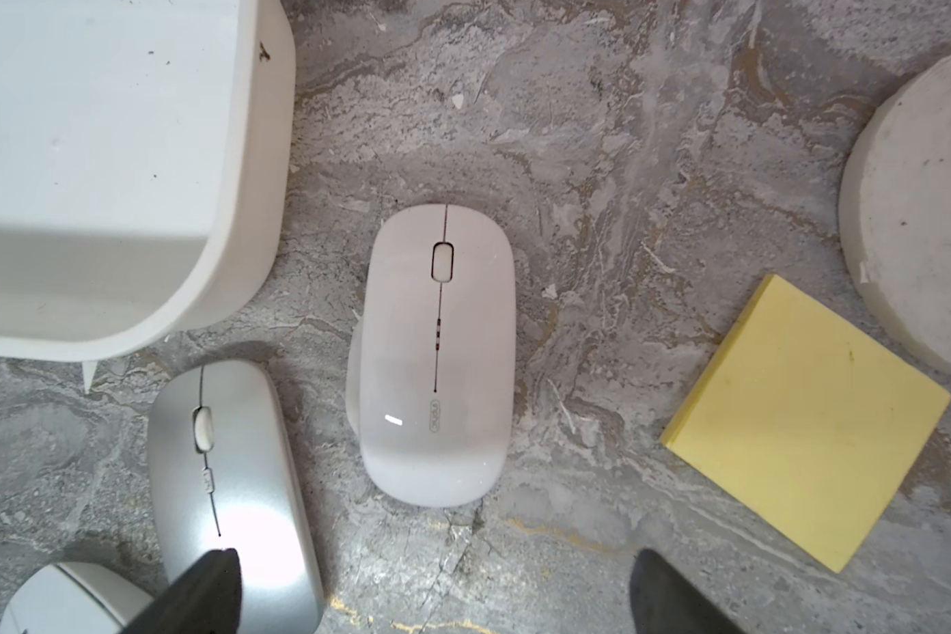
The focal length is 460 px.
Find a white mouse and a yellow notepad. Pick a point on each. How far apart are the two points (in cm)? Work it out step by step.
White mouse: pixel (431, 359), depth ≈ 16.5 cm
Yellow notepad: pixel (805, 421), depth ≈ 17.4 cm
Offset across the image ≈ 14.4 cm
Depth offset = 17.4 − 16.5 = 0.9 cm
Straight-line distance = √(offset across the image² + depth offset²) = √(14.4² + 0.9²) = 14.4 cm
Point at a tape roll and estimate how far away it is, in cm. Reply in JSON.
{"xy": [923, 230], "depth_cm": 17.3}
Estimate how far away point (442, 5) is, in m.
0.202
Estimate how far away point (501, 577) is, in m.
0.188
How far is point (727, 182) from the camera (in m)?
0.189
